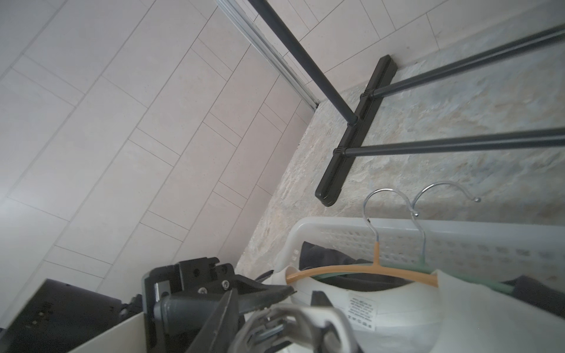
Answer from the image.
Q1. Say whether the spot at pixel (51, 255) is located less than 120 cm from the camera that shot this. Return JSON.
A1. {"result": true}

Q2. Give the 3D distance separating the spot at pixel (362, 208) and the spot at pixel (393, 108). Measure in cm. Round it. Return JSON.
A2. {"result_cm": 24}

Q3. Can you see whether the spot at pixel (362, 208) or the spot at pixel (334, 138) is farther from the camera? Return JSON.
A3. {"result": "spot at pixel (334, 138)"}

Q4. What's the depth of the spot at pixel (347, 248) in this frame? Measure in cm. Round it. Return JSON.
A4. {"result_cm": 30}

